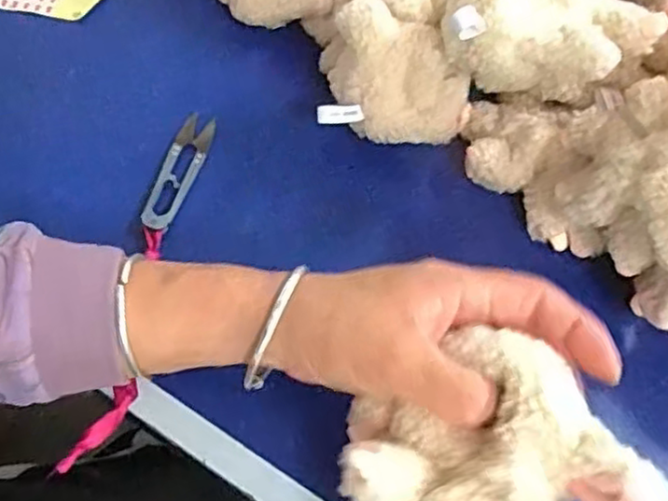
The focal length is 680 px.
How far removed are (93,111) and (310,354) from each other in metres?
0.258

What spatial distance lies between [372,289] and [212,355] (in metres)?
0.083

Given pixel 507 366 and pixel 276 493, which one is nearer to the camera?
pixel 507 366

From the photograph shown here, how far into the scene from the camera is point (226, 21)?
51.4 centimetres

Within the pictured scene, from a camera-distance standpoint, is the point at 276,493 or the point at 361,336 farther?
the point at 276,493

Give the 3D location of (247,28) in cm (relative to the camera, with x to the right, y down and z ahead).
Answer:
(-6.8, -17.3, 51.2)

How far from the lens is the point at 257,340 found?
32.0 centimetres

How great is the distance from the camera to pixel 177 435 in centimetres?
35.6

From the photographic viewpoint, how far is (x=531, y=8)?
380 mm

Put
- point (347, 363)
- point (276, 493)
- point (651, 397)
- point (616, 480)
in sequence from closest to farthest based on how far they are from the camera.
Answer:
point (616, 480) < point (347, 363) < point (276, 493) < point (651, 397)

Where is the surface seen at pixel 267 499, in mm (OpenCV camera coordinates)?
(-36, 125, 352)

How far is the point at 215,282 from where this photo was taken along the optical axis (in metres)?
0.324

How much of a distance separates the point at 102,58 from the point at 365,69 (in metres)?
0.203

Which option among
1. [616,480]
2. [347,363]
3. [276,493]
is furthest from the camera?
[276,493]

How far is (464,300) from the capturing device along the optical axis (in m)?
0.315

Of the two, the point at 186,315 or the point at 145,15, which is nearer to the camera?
the point at 186,315

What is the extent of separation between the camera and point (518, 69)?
39.2cm

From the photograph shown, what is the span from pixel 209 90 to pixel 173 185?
94 millimetres

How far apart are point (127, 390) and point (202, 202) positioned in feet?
0.433

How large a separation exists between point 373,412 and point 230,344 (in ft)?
0.237

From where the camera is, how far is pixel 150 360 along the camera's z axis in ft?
1.076

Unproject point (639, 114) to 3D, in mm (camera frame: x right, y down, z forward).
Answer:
(166, -77, 402)

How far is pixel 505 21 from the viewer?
378mm
